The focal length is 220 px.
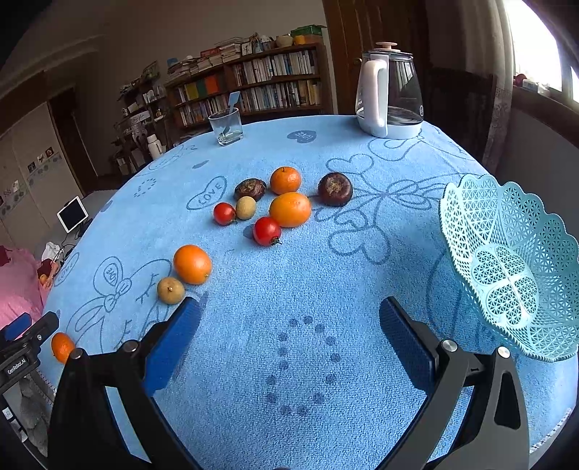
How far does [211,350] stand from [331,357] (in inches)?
3.61

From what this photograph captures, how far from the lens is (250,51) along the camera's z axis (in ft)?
4.374

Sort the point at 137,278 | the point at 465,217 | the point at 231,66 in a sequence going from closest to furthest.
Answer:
the point at 465,217 < the point at 137,278 < the point at 231,66

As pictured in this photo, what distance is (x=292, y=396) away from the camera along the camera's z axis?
0.388 feet

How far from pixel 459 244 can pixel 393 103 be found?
31.9 centimetres

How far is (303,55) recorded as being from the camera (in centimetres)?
127.8

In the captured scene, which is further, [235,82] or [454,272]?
[235,82]

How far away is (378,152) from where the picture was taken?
1.084 ft

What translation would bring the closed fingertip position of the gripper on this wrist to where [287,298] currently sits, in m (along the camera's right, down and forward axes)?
(-0.001, 0.015, 0.052)

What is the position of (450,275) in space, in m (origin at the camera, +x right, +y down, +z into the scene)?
(0.150, 0.036, 0.162)

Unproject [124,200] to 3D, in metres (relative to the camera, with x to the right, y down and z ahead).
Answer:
(-0.335, -0.075, 0.364)

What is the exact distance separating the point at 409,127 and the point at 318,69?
142.8 cm

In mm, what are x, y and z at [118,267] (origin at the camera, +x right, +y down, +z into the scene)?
(-229, 42, 237)

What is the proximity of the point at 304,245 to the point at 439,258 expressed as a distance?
0.450ft

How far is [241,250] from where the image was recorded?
22.9cm

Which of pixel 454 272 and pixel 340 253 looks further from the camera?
pixel 340 253

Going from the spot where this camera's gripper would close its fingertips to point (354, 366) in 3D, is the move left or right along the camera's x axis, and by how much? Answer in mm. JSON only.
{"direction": "right", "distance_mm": 45}

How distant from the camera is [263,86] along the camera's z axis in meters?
1.565

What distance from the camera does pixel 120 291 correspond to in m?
0.205

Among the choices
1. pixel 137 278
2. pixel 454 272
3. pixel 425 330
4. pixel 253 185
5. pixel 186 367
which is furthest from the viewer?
pixel 253 185

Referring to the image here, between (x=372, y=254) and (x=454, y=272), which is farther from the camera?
(x=372, y=254)

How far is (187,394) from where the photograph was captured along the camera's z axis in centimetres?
12.2

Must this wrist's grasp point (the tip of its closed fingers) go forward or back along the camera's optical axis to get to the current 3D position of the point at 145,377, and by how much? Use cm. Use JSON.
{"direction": "back", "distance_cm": 7.8}

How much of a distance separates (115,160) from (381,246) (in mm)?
4158

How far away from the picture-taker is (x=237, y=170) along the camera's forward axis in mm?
355

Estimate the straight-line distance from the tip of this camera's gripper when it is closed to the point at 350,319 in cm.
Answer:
6.2

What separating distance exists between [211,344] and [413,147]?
16.75 inches
